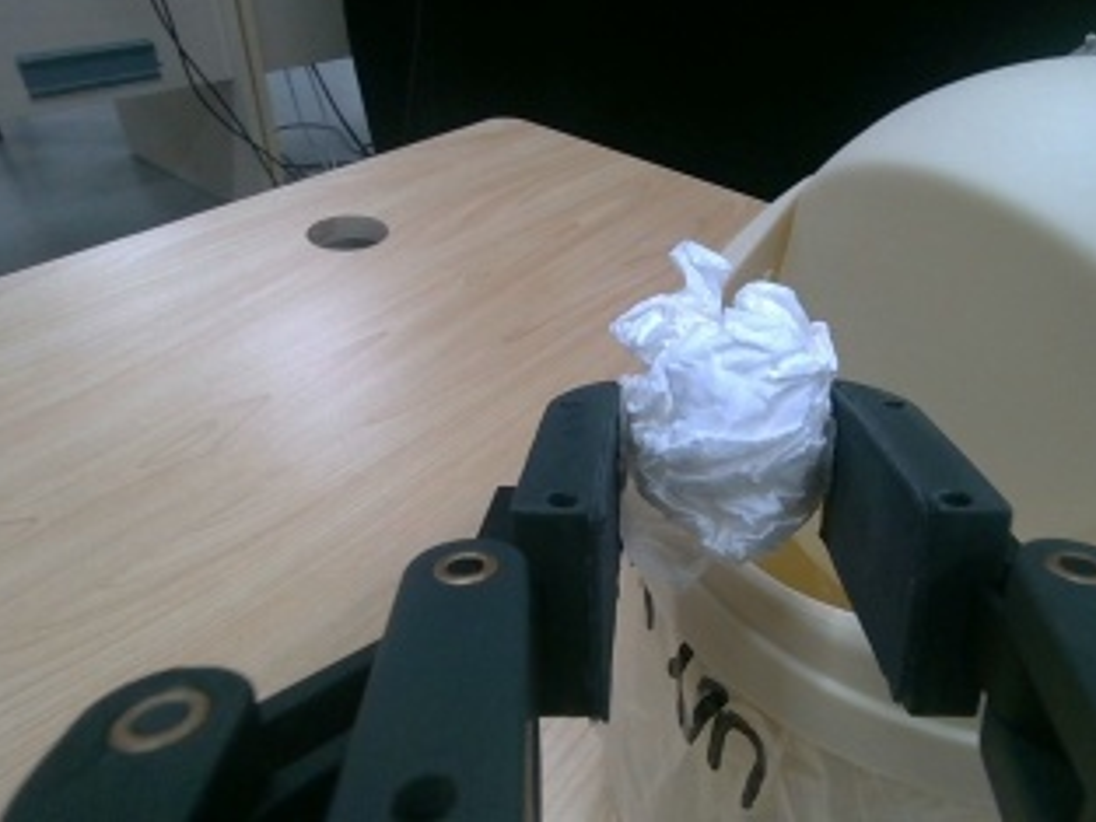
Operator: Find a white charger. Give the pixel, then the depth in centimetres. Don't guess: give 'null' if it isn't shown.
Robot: null
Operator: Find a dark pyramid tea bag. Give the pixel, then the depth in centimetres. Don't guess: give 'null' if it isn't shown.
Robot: null
